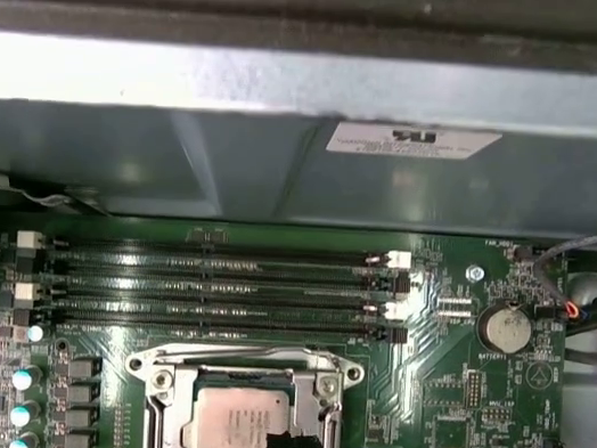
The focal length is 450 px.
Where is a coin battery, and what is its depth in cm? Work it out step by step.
Pixel: (504, 331)
Opposite edges: (479, 330), (532, 330)
Size in pixels = 532 - 479 = 53 px
Actual size ~ 2.3 cm
Distance = focal length * actual size / size in pixels = 450 * 2.3 / 53 = 19.5 cm
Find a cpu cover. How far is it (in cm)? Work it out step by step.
Pixel: (165, 428)
Opposite edges: (143, 425), (339, 431)
Size in pixels = sqrt((339 - 143)**2 + (431 - 425)**2) = 196 px
Actual size ~ 8.3 cm
Distance = focal length * actual size / size in pixels = 450 * 8.3 / 196 = 19.1 cm
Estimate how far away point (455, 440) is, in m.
0.20
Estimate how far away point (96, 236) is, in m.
0.19
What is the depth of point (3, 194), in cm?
16.8
